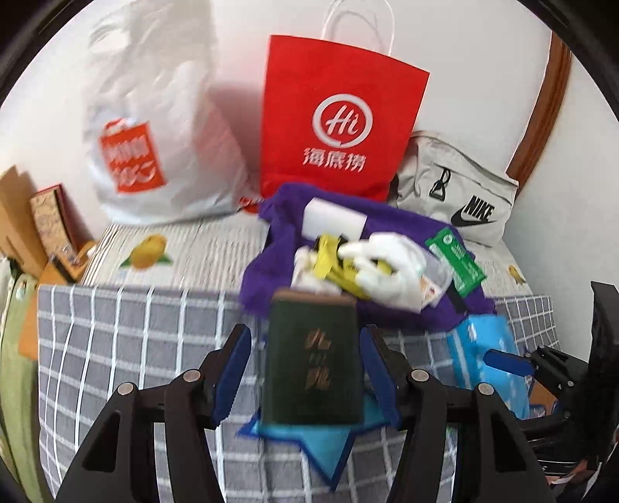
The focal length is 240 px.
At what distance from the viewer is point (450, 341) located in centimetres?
26.8

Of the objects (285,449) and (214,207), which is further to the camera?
(214,207)

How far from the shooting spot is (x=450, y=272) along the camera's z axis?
328mm

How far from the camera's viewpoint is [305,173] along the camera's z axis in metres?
0.358

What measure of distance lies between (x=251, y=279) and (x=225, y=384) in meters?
0.157

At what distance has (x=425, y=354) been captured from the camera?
0.259m

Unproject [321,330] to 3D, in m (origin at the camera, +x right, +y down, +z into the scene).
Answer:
(0.013, 0.052, 0.195)

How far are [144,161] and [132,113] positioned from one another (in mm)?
64

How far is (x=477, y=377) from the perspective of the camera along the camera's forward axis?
20.0 cm

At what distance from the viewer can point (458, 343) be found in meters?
0.249

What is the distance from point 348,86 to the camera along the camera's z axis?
244mm

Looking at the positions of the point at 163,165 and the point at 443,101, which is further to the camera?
the point at 443,101

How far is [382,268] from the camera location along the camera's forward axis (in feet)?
0.887

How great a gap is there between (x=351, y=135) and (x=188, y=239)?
281mm

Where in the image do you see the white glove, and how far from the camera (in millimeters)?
(380, 267), 271 millimeters

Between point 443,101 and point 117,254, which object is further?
point 443,101

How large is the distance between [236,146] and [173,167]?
0.375 feet

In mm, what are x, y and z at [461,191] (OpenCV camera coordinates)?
(295, -146, 362)
